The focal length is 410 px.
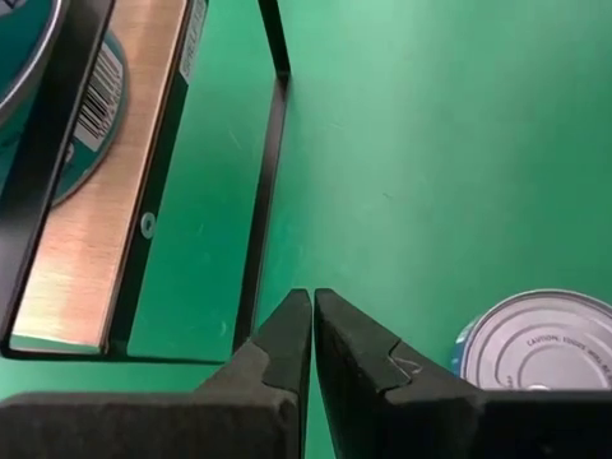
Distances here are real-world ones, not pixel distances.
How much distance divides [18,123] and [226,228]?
0.173 m

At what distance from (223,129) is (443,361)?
19.7 centimetres

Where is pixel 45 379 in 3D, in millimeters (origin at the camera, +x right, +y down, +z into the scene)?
(-159, 92, 238)

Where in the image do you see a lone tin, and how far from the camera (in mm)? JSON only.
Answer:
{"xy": [564, 344], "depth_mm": 188}

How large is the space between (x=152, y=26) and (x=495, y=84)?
222mm

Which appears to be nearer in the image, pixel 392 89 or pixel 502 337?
pixel 502 337

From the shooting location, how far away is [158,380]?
0.231 m

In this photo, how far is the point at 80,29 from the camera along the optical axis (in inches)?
3.39

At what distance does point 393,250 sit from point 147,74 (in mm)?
167

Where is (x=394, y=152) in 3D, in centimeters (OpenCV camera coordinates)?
(5.5, -4.8, 26.2)

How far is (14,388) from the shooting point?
23.8 centimetres

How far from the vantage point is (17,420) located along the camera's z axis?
33 mm

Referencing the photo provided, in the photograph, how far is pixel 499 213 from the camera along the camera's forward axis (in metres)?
0.244

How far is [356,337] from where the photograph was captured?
7.6cm

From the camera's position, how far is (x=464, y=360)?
0.193 meters

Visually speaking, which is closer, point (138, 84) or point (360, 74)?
point (138, 84)

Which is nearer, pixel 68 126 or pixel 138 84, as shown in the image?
pixel 68 126

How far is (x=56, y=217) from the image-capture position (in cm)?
10.9
